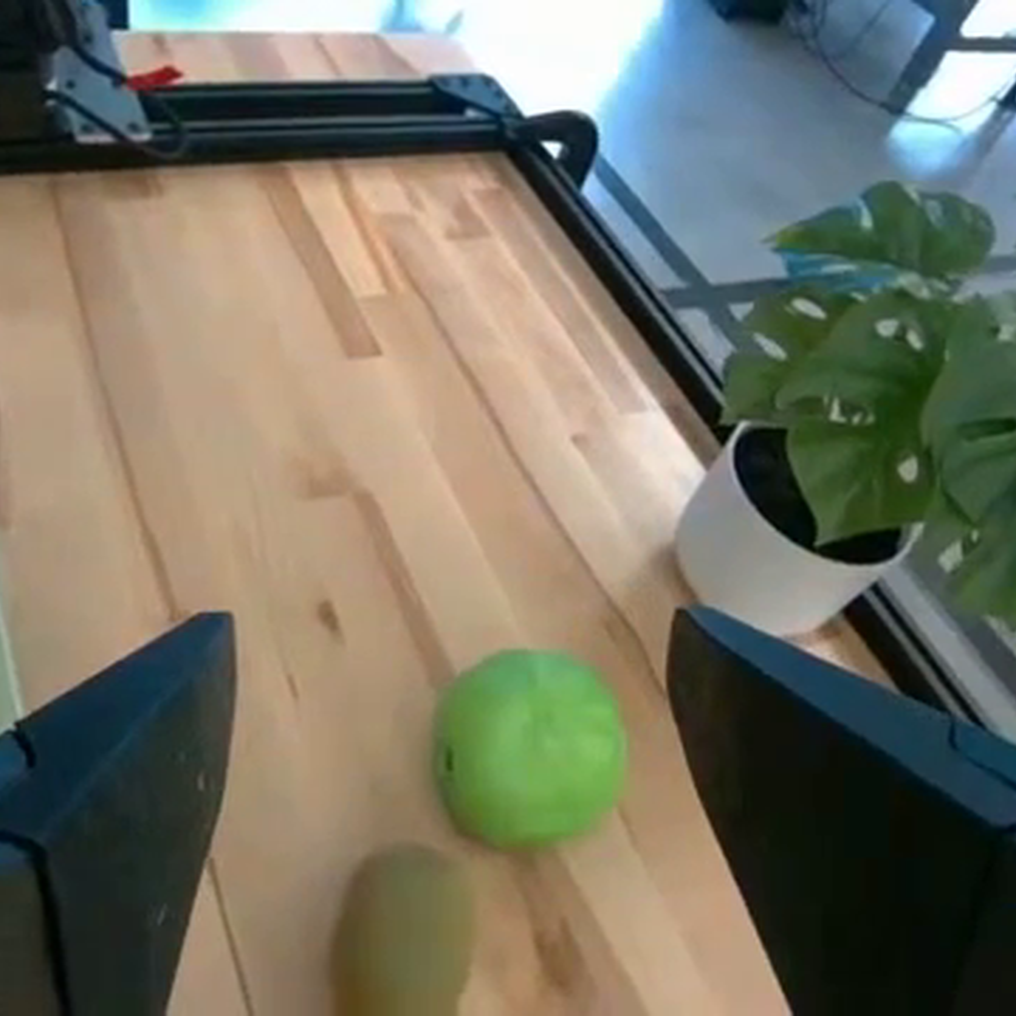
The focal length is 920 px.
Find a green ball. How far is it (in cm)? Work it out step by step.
Location: (534, 749)
Edges: (530, 650), (530, 848)
Size in the image = 848 - 650 = 198 px
Real size ≈ 7.5 cm
Distance = focal length * real size / size in the image = 920 * 7.5 / 198 = 34.8 cm
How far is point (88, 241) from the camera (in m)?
0.58
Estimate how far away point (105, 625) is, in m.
0.42
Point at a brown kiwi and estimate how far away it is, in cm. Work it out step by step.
Location: (402, 949)
Edges: (337, 929), (472, 929)
Size in the image = 472 - 337 = 135 px
Real size ≈ 4.8 cm
Distance = focal length * real size / size in the image = 920 * 4.8 / 135 = 32.7 cm
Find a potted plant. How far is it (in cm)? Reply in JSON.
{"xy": [966, 421], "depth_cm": 30.3}
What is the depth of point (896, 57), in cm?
309.2
